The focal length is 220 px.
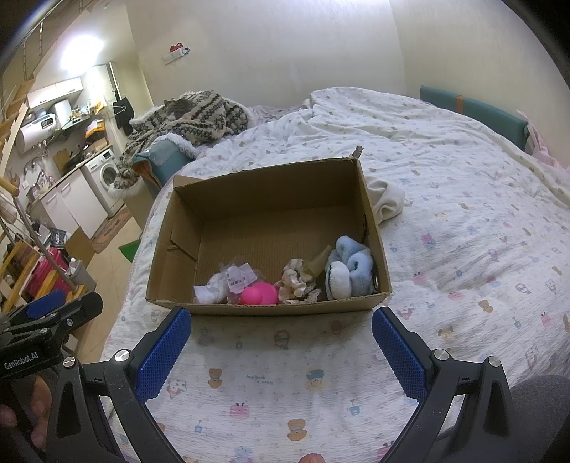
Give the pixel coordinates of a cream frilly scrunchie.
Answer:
(298,283)

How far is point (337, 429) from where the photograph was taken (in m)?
0.152

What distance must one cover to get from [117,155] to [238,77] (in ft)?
7.310

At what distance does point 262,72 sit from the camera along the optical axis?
124.7cm

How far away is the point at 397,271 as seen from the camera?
0.968 feet

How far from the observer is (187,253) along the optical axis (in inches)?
13.20

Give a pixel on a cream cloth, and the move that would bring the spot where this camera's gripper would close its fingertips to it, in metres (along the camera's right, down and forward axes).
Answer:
(387, 199), offset (0.172, -0.115, 0.204)

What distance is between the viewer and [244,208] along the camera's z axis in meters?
0.364

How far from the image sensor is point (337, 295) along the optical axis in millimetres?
221

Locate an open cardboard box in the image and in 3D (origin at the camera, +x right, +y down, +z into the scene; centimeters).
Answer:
(271,192), at (-1.9, -8.3, 33.0)

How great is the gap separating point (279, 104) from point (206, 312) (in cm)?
165.4

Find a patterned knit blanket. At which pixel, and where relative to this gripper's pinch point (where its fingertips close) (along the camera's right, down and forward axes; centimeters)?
(192,110), offset (-40.3, -63.9, 64.8)

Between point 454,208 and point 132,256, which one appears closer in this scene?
point 454,208

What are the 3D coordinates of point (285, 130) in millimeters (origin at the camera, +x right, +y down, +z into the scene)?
(11, -547, 931)

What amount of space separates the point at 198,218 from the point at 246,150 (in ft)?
1.722

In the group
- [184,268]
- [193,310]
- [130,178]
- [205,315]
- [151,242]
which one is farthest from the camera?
[130,178]

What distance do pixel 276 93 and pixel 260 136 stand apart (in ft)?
2.671

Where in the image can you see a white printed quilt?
[463,249]

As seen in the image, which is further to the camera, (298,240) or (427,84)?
(427,84)

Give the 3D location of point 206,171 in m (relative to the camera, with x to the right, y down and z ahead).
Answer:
(-0.244, -0.238, 0.639)

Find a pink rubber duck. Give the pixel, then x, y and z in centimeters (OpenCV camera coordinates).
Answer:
[260, 295], at (-3.0, 6.2, 27.9)

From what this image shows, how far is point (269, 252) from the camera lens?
1.120ft

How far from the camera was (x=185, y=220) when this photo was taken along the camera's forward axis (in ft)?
1.105
